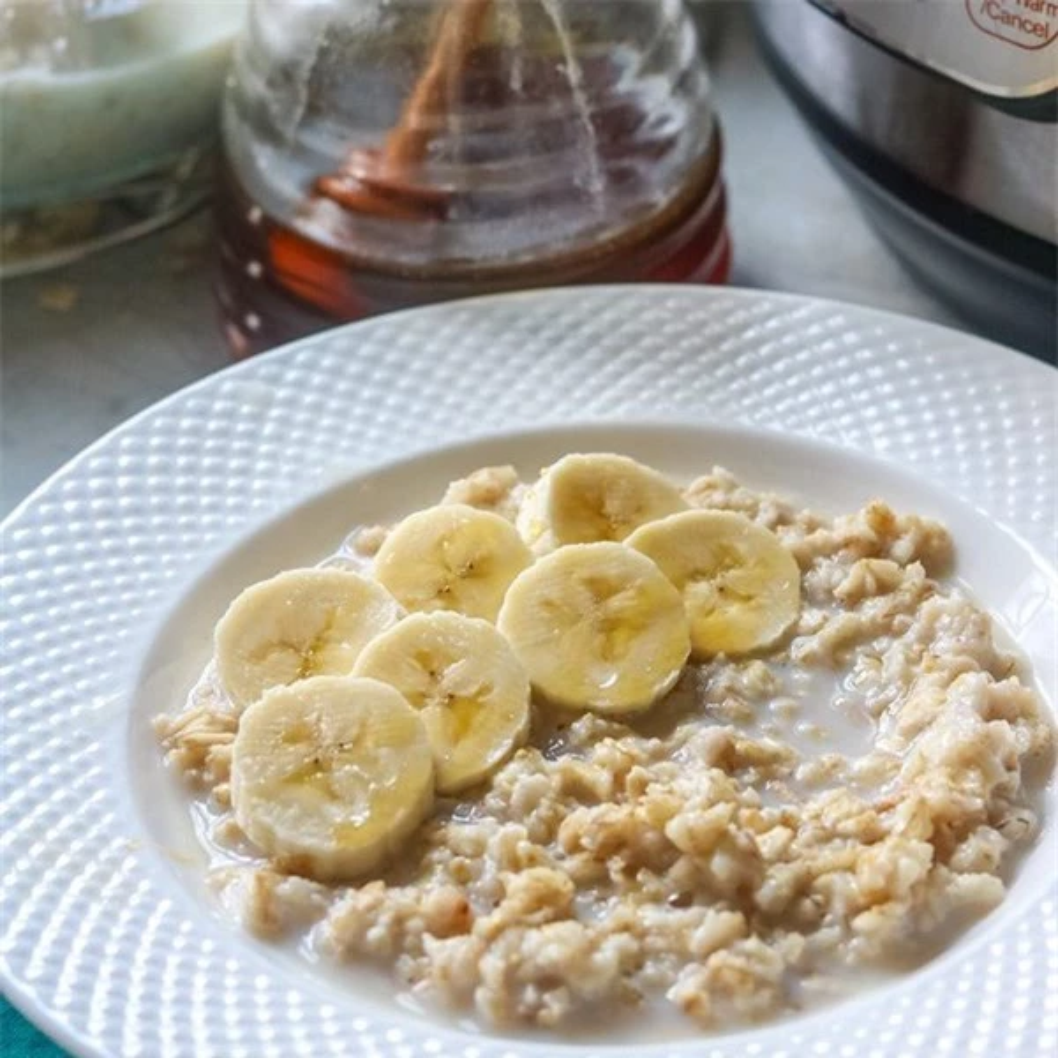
- the cooked oatmeal porridge at x=644, y=767 length estimate (mm): 136
- required jaw opening for the banana slice at x=330, y=774 (mm): 31
